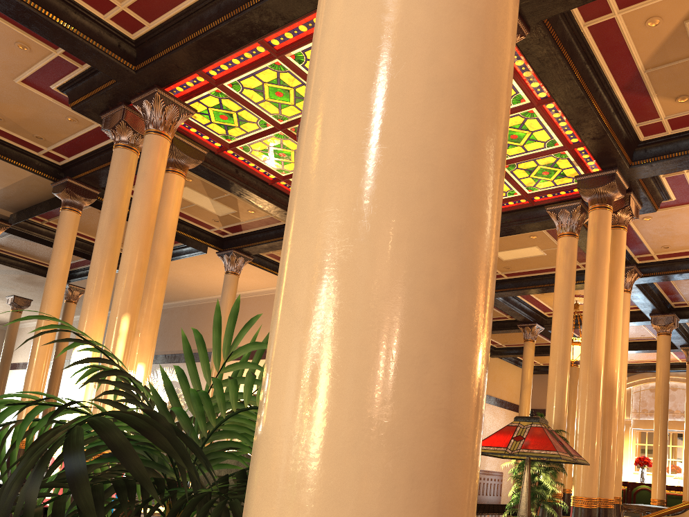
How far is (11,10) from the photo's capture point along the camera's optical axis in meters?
8.05

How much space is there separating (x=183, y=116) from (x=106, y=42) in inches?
50.5

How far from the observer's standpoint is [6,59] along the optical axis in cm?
959

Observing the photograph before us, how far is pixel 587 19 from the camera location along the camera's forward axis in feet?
23.4

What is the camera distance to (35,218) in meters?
15.8

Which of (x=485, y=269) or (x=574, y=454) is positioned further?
(x=574, y=454)

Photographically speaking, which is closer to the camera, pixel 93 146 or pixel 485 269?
pixel 485 269

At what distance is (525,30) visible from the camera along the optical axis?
690 cm

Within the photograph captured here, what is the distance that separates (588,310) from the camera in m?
8.87

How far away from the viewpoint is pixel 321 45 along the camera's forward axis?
3.35 feet

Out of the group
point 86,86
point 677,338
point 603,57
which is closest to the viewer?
point 603,57

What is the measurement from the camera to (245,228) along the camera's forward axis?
575 inches

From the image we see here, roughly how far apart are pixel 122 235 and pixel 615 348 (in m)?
7.81

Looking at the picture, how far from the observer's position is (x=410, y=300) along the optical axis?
0.80m

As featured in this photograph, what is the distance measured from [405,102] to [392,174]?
4.3 inches

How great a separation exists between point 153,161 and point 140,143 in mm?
995

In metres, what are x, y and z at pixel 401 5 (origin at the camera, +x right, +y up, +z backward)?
(0.08, 0.36, -0.95)

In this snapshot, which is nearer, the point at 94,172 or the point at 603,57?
the point at 603,57

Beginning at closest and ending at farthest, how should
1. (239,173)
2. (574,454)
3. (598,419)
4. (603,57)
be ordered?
(574,454) < (603,57) < (598,419) < (239,173)

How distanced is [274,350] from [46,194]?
1521 cm

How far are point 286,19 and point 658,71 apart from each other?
4553 millimetres

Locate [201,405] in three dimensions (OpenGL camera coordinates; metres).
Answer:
(-0.30, -0.31, -1.27)

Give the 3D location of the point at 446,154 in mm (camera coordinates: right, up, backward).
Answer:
(144, 145, -883)
